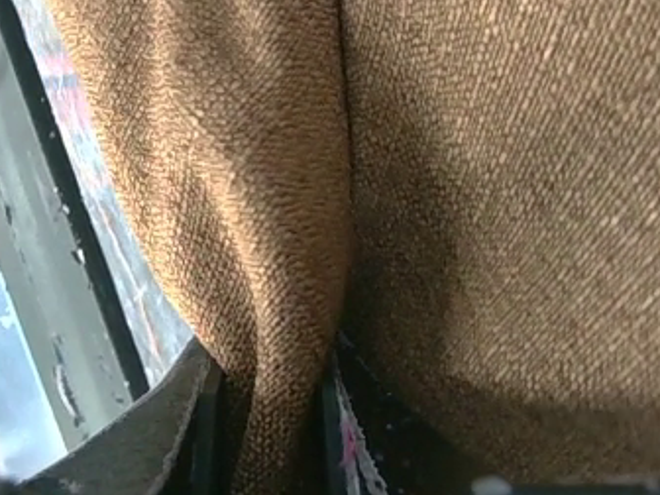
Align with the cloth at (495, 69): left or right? right
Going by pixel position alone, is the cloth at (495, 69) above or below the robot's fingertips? above
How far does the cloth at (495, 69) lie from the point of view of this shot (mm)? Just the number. 94
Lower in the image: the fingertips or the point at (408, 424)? the point at (408, 424)
